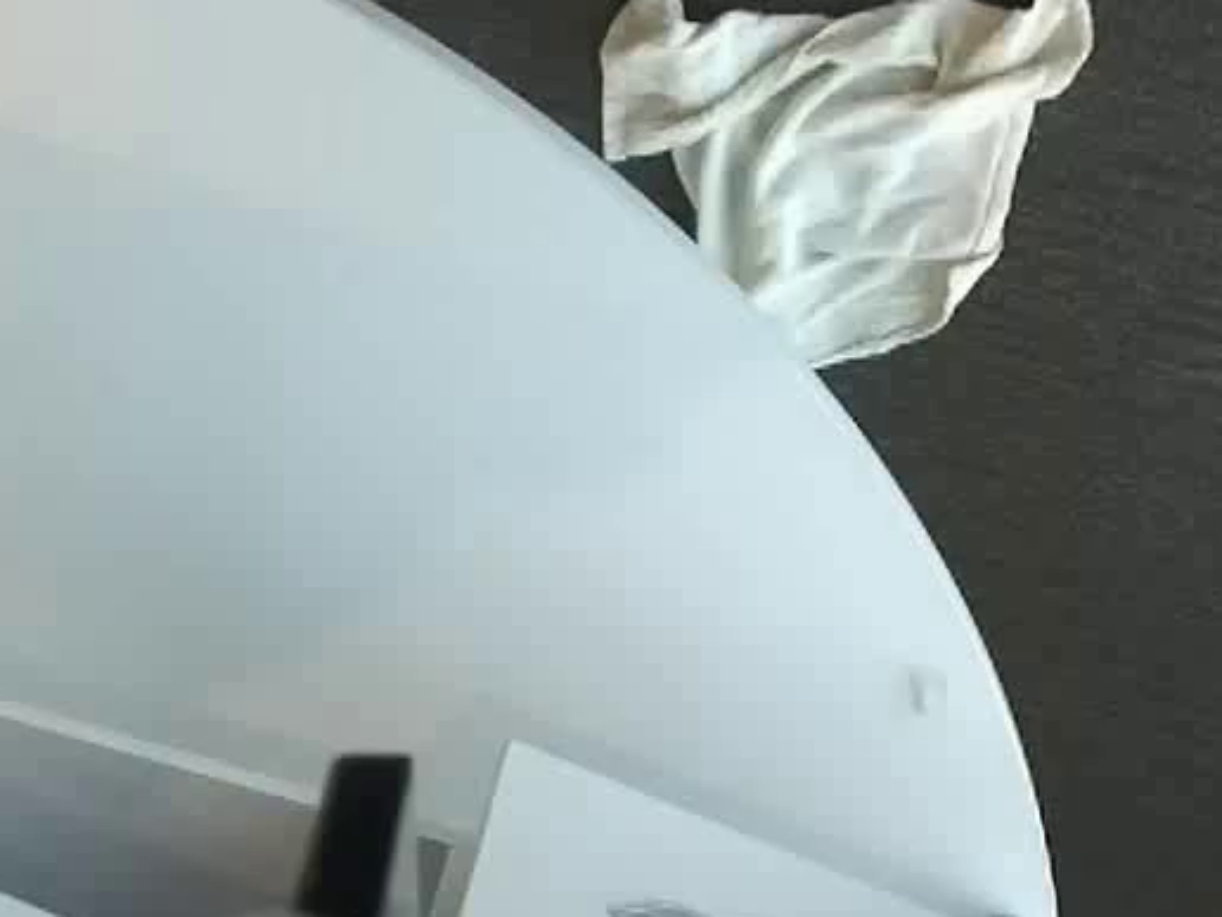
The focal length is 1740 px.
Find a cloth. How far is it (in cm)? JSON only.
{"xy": [839, 126], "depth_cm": 123.6}
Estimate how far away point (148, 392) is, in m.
0.59
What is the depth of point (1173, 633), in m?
1.43
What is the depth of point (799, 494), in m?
0.58
